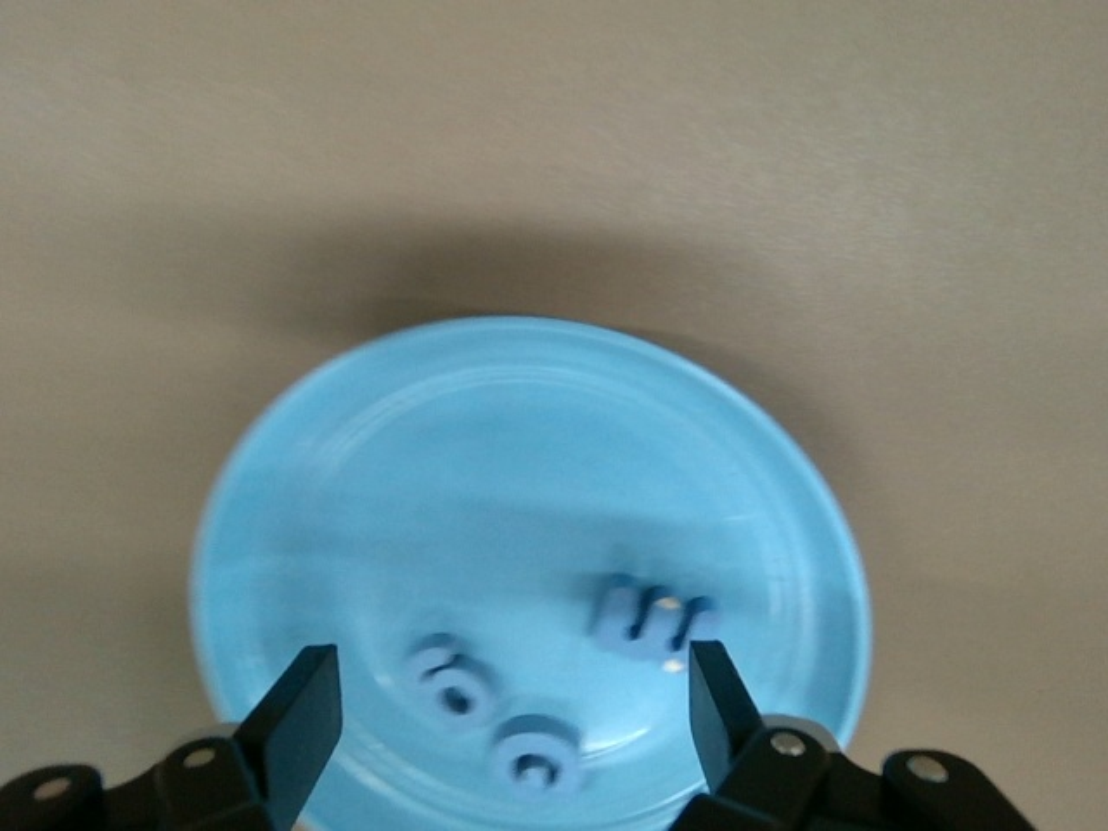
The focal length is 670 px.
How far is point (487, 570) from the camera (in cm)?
21.2
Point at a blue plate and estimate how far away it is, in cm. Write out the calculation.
Location: (433, 468)
Edges: (193, 573), (863, 573)
Apparent span = 863 - 193 = 670 px
Real span ~ 19.1 cm
Distance from the camera = focal length * real span / apparent span = 670 * 19.1 / 670 = 19.1 cm
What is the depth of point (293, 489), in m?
0.199
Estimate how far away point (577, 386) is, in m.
0.191
